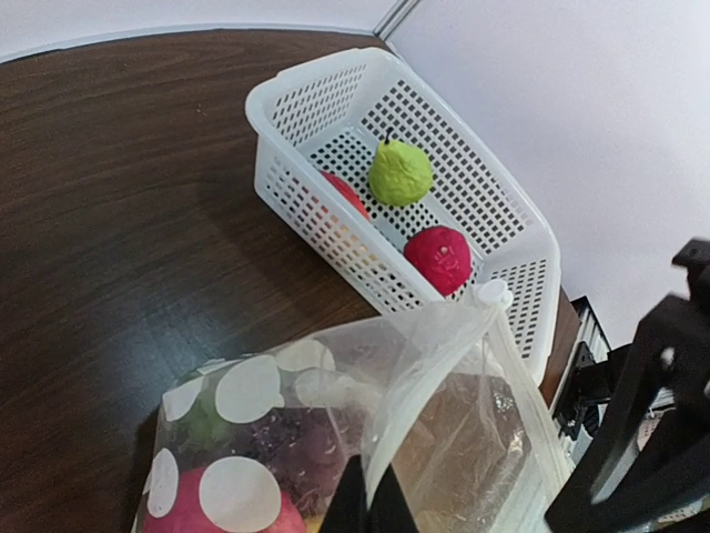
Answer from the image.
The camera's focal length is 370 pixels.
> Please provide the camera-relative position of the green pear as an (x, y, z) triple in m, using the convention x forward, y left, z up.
(0.372, -0.038, 0.109)
